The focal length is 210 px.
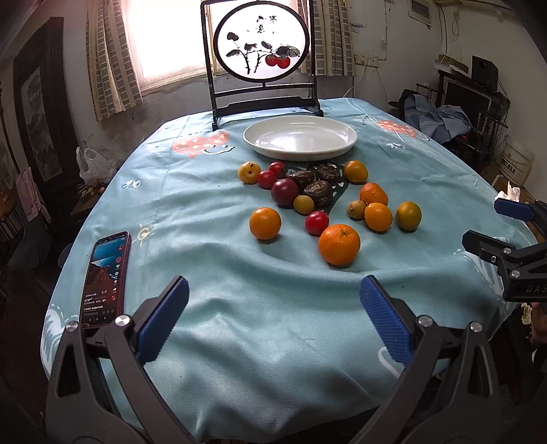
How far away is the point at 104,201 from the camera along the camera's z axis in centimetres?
33.6

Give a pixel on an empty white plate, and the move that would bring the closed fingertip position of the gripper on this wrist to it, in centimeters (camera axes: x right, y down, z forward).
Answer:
(300,137), offset (6.5, -22.5, 34.9)

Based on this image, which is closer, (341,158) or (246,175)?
(246,175)

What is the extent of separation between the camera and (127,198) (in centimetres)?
33.9

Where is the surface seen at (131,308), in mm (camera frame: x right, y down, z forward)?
(-167, 108, 188)

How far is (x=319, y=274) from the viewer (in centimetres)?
19.5

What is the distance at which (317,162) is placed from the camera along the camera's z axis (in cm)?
38.8

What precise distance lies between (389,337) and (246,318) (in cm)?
14.1

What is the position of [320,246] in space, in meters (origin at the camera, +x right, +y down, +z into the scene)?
(0.050, 0.031, 0.217)

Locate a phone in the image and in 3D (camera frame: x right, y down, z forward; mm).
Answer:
[106, 278], at (-224, 84, 206)

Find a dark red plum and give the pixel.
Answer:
(284, 192)

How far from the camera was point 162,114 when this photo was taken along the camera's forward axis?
3.585ft

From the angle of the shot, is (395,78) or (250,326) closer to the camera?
(250,326)

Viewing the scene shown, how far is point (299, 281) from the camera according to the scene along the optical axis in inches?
7.79

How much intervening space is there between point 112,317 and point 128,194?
264mm

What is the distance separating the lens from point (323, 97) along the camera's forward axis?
1.189m

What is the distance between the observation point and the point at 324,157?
36.5 centimetres

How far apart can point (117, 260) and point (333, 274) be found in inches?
11.03

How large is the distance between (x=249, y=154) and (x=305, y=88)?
40.55 inches

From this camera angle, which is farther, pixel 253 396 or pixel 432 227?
pixel 432 227

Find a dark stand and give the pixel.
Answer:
(262, 55)
